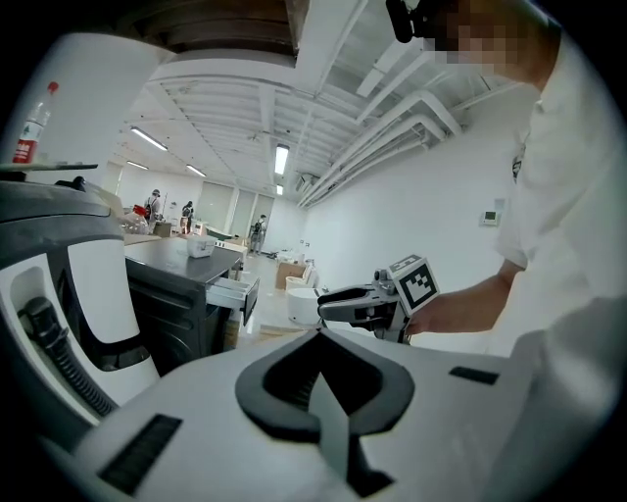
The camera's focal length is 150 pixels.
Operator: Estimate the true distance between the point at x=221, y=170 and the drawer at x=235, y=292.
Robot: about 527 centimeters
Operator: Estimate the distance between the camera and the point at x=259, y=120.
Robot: about 170 centimeters
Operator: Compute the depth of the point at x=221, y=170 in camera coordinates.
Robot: about 399 centimeters
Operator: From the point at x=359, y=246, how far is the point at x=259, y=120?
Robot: about 242 centimeters
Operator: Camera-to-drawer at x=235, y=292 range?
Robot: about 52 centimeters
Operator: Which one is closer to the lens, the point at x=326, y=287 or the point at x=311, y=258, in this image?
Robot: the point at x=326, y=287
